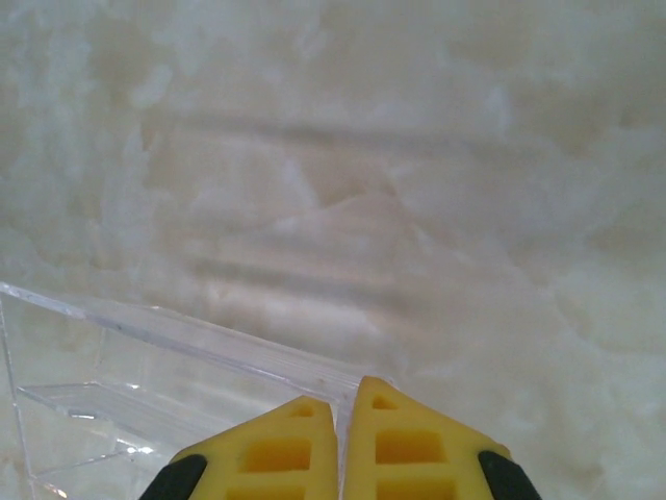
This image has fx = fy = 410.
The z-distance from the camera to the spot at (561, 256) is 0.15 meters.
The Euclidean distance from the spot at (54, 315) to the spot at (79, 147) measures 0.09 meters.
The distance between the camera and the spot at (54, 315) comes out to 0.21 meters.
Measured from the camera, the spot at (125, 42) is 0.20 meters away.
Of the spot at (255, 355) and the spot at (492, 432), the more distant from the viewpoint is the spot at (255, 355).
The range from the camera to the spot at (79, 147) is 0.21 meters.
